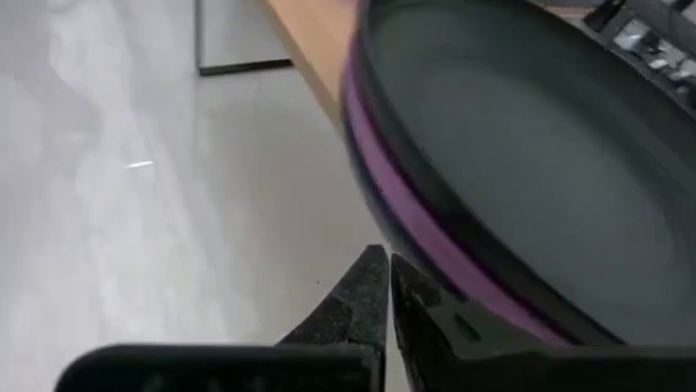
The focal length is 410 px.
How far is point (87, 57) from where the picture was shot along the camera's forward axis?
1.124 feet

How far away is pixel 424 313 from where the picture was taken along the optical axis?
0.072 meters

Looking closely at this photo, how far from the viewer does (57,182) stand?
27.2cm

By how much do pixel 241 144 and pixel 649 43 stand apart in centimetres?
291.6

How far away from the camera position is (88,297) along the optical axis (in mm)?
238

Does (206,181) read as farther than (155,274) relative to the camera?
Yes

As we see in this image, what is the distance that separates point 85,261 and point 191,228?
0.212ft

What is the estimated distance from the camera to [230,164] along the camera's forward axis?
12.73 inches

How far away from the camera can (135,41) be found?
0.372 meters

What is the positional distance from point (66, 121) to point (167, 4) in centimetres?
18.3

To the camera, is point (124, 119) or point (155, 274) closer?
point (155, 274)

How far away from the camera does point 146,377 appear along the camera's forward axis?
1.46 inches

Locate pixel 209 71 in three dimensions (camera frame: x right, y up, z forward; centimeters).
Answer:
(-12.7, 11.3, 37.5)

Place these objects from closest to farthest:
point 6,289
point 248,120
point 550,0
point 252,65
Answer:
point 6,289 < point 248,120 < point 252,65 < point 550,0

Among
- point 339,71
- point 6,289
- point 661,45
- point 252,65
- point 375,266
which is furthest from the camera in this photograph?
point 661,45

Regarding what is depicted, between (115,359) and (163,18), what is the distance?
441mm

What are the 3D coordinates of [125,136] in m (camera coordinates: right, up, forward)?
(-0.168, 0.045, 0.309)

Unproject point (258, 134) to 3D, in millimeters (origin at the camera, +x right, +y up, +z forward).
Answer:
(-76, 52, 350)

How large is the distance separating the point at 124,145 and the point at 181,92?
0.074m

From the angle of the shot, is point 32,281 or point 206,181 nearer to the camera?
point 32,281

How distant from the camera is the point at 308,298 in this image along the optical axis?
0.279m

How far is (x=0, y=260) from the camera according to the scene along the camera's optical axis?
0.235 meters

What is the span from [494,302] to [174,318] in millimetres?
201
